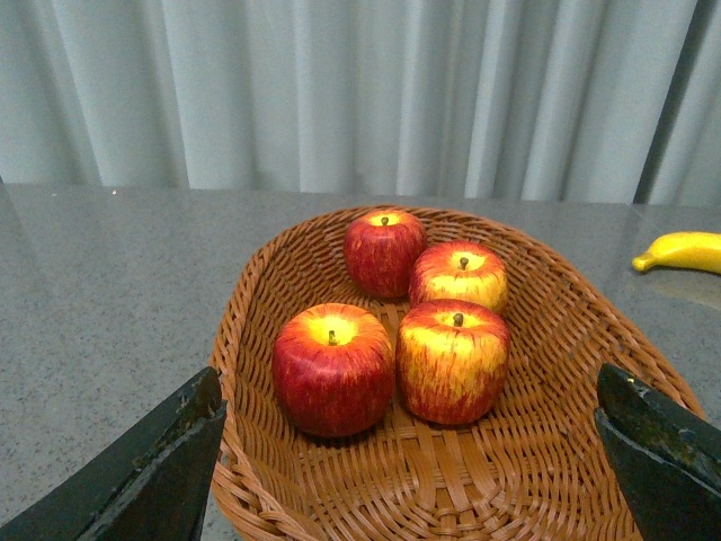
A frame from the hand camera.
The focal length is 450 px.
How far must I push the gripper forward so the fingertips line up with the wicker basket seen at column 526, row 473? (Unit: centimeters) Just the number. 7.6
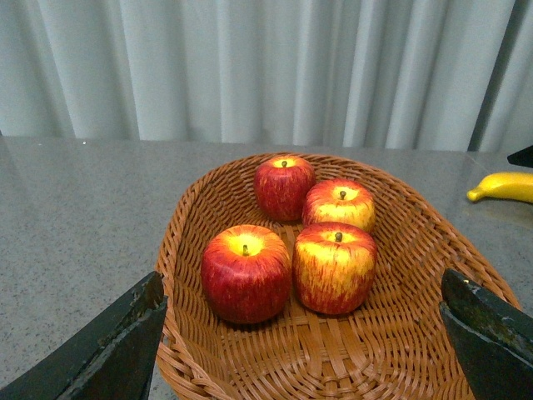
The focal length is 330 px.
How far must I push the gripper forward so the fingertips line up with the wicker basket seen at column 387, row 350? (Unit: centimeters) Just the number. 7.6
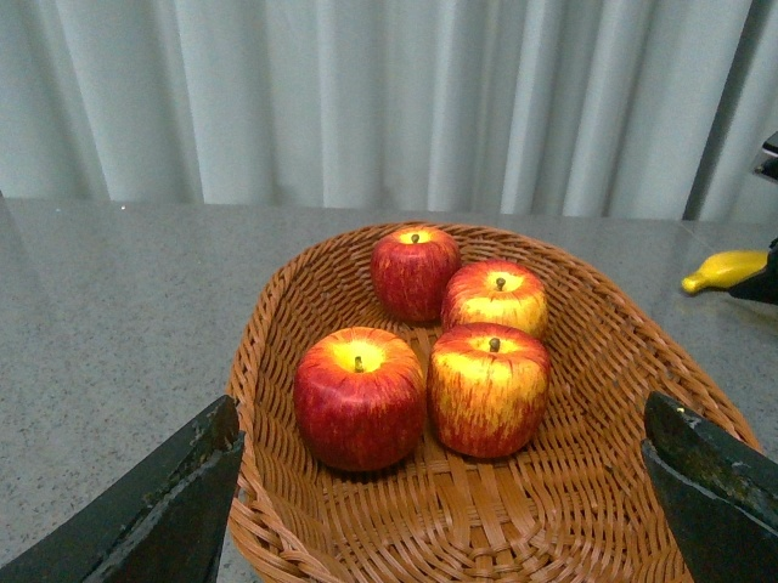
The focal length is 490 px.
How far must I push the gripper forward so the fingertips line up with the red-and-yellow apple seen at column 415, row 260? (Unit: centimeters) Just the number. 23.3
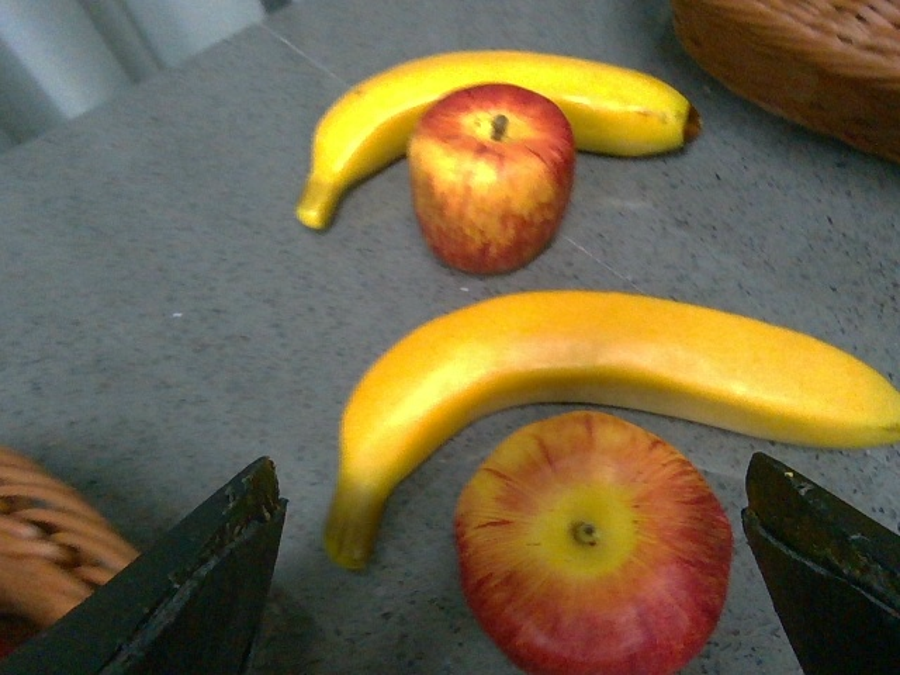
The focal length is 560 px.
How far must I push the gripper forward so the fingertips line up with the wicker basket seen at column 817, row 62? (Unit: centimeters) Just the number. 17.7
